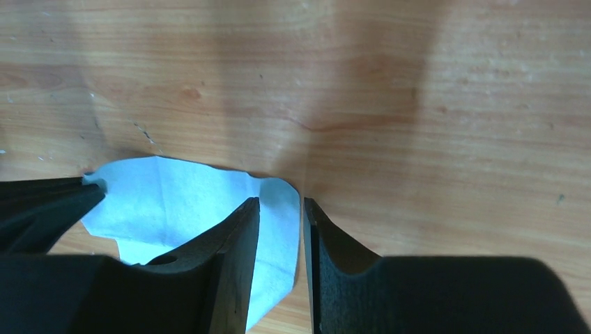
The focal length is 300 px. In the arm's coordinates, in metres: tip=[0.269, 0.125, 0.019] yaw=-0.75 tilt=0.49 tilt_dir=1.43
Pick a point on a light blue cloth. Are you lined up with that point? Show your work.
Light blue cloth: at (173, 196)
Where the gripper would land: (284, 199)
Error right in the image ≈ -0.068 m
Error up in the image ≈ -0.010 m
Image right, in the arm's axes = (cos(yaw), sin(yaw)) = (cos(-0.75), sin(-0.75)) = (0.732, -0.682)
Image up, in the arm's axes = (-sin(yaw), cos(yaw)) = (0.682, 0.732)
Move = error right * image right + error up * image up = -0.068 * (0.732, -0.682) + (-0.010) * (0.682, 0.732) = (-0.057, 0.039) m
Target = tip + move = (0.269, 0.125) + (-0.057, 0.039) = (0.212, 0.164) m
Length of the move = sqrt((-0.057)^2 + 0.039^2) = 0.069 m
Lined up (within 0.02 m)? 0.069 >= 0.02, so no
